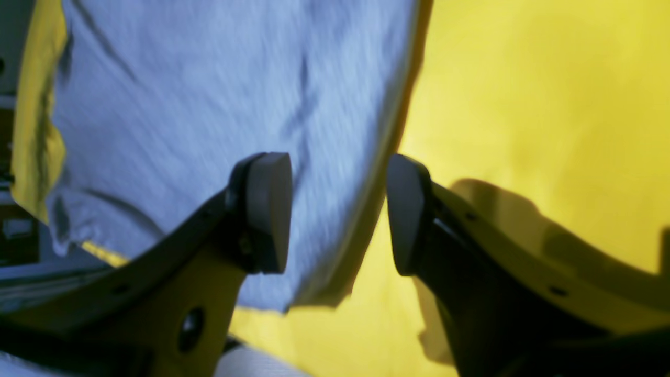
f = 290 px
I'm wondering how far point (403, 198) is from the table located at (524, 105).
8.7 cm.
I'm wondering how far point (379, 190) is from point (162, 44).
28.5 cm.
I'm wondering how far point (386, 354) is from point (72, 163).
50.0 cm.
I'm wondering how far point (599, 306) is from point (420, 28).
15.8 cm.
Distance of point (162, 44) from the lens?
29.6 cm.
Less than 7 cm between the lens and the table located at (524, 105)?
No.
Depth estimate for point (386, 354), please.
17.0 cm.
Camera-to-point (599, 306) range?
5.0 cm.
